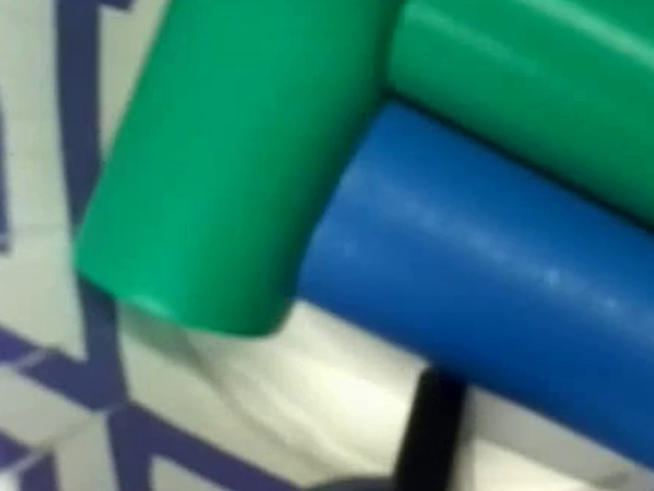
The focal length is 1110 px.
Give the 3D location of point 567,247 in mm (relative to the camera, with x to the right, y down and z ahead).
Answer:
(29, 0, 132)

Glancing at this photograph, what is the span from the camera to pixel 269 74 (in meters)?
0.136

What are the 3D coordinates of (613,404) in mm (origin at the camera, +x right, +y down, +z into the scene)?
(35, 20, 133)

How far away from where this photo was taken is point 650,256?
13.2 cm

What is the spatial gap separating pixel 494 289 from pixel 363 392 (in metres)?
0.041

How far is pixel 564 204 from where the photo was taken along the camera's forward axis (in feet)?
0.440

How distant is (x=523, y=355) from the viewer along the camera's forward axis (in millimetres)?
135

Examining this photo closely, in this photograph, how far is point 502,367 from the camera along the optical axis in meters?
0.137

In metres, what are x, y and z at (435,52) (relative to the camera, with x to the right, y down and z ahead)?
(0.013, -0.023, 0.131)

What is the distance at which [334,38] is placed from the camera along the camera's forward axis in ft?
0.442

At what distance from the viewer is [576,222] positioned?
13.3 cm

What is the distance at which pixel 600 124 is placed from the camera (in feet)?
0.418

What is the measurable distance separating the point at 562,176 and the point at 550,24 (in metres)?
0.019

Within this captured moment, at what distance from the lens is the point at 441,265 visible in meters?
0.134
